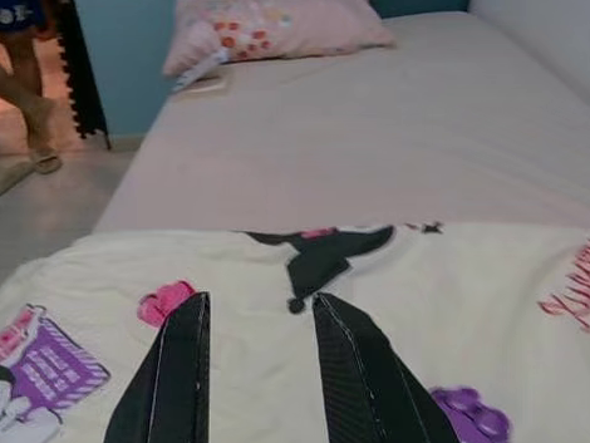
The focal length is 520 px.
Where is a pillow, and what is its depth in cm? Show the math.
Location: (291, 16)
Edges: (175, 32), (370, 8)
Size in pixels = sqrt((370 - 175)^2 + (32 - 8)^2) = 196 px
Physical size ≈ 55.0 cm
Distance from the camera = focal length * physical size / size in pixels = 520 * 55.0 / 196 = 145.9 cm
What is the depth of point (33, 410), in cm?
48.5
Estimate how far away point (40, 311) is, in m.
0.606
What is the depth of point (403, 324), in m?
0.510
